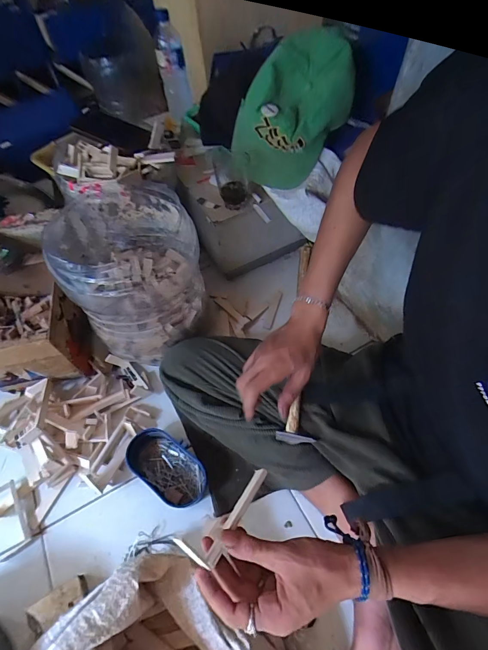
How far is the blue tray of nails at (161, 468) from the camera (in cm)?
60.6
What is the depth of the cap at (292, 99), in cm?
66.2
